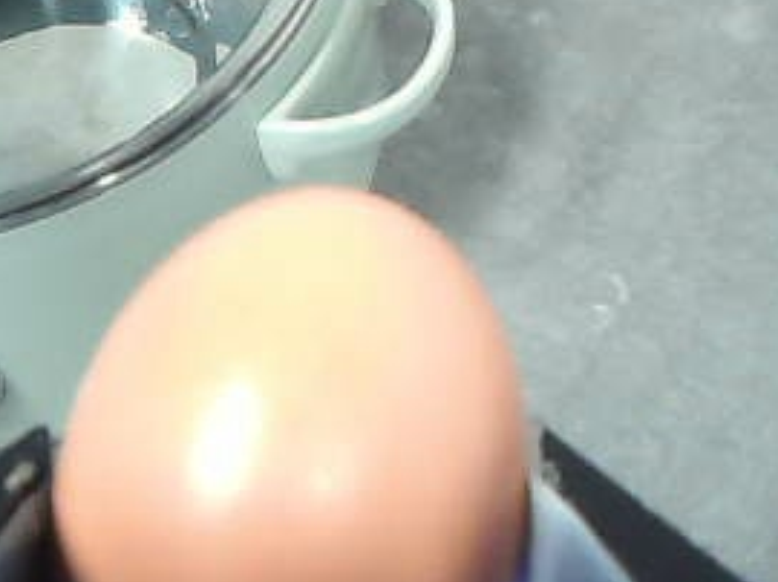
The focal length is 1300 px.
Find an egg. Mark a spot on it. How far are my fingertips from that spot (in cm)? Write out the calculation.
Where the fingertips would meet: at (284, 459), depth: about 13.4 cm
Egg: at (292, 514), depth: about 9.8 cm
Forward = object depth - fingertip depth = 9.8 - 13.4 = -3.6 cm
Right of the fingertips: about 0.1 cm
Down from the fingertips: about -0.3 cm
Total distance = sqrt(forward^2 + right^2 + down^2) = sqrt((-3.6)^2 + 0.1^2 + (-0.3)^2) = 3.6 cm
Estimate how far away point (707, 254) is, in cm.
43.9
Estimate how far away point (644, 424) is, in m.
0.408
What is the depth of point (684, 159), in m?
0.461
